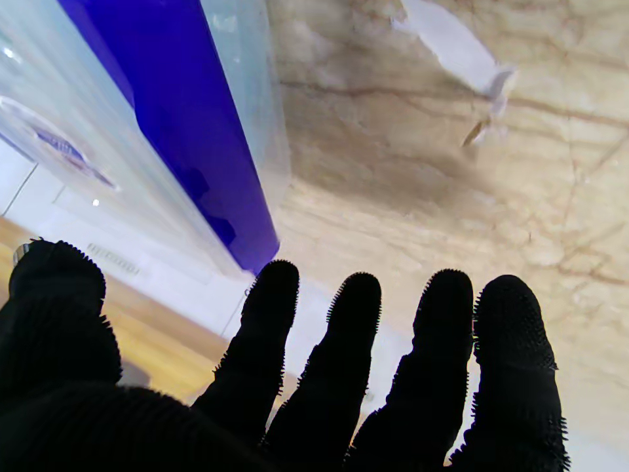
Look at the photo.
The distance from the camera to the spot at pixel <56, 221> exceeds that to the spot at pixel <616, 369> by 22.8 cm.
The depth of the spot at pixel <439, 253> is 23.0 cm.
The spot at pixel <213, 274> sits 47.4 cm from the camera.
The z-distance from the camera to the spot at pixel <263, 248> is 18.3 cm.
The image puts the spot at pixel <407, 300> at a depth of 34.4 cm.
